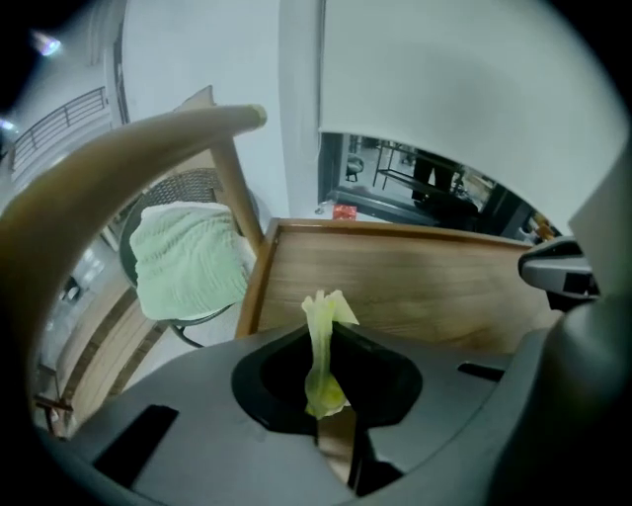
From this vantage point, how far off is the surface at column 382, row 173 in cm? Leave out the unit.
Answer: 116.7
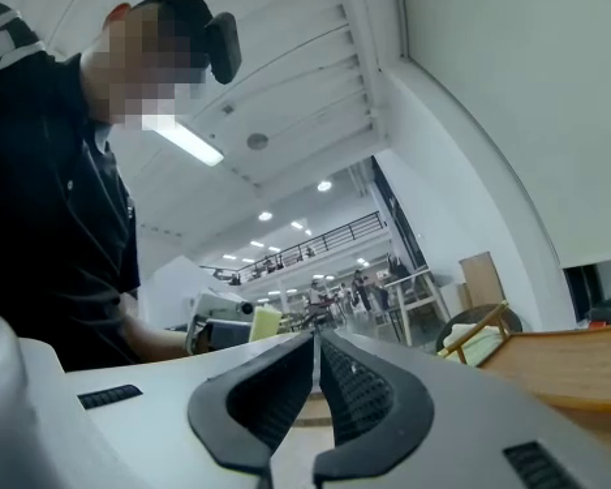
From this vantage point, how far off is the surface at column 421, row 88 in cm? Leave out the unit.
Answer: 99.5
